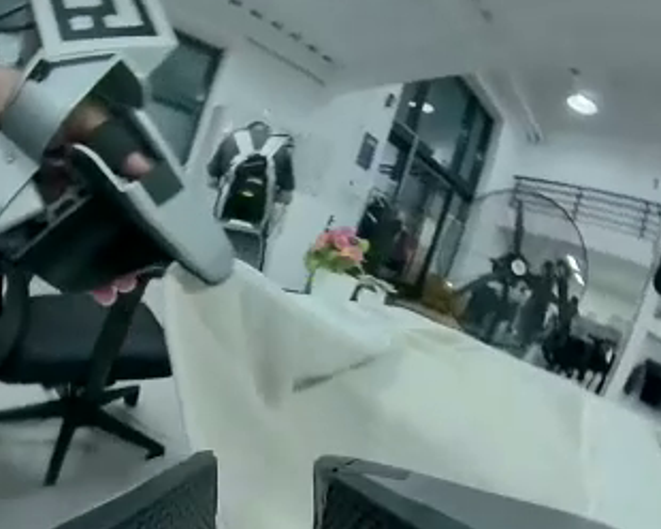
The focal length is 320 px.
Prompt: From this vantage point, how far off is the spot at pixel <248, 111>?
Response: 2.74m.

Prompt: Find the distance between the spot at pixel <233, 180> and the camera.
Response: 1.77m.

Prompt: What's the z-distance of the spot at pixel <67, 52> from the camera?
Response: 0.10m.

Prompt: More than 2m between the camera and the spot at pixel <352, 201>? Return a boolean.
Response: True

Prompt: Tell me how far into the scene the spot at pixel <525, 291> sits, measured from the camera.
Response: 1.55m.

Prompt: depth from camera for the spot at pixel <156, 13>
Response: 0.13m.

Prompt: Can you estimate how far the spot at pixel <156, 13> is from the spot at pixel <67, 52>?
Response: 0.06m.

Prompt: Find the depth of the spot at pixel <197, 116>.
Response: 3.06m.

